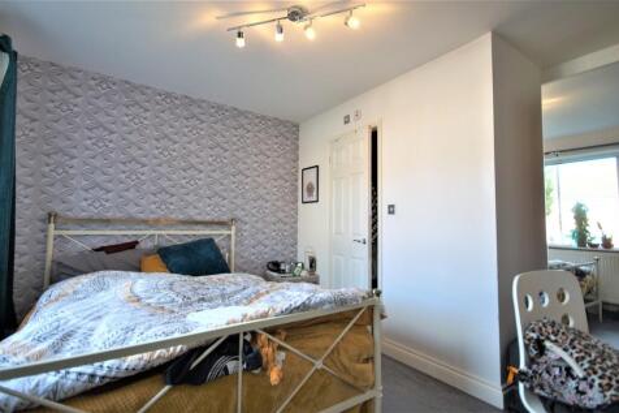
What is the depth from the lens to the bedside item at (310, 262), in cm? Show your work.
Opposite edges: (310, 247), (312, 273)
Physical size across the line of sight ≈ 29.7 cm
Size in the image = √((312 - 310)² + (273 - 247)²) = 26 px
Focal length ≈ 270 px
Depth = focal length · physical size / size in the image = 270 · 29.7 / 26 = 308.4 cm
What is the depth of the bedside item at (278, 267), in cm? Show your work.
Opposite edges: (265, 265), (290, 268)
Physical size across the line of sight ≈ 27.4 cm
Size in the image = √((290 - 265)² + (268 - 265)²) = 25 px
Depth = focal length · physical size / size in the image = 270 · 27.4 / 25 = 295.9 cm
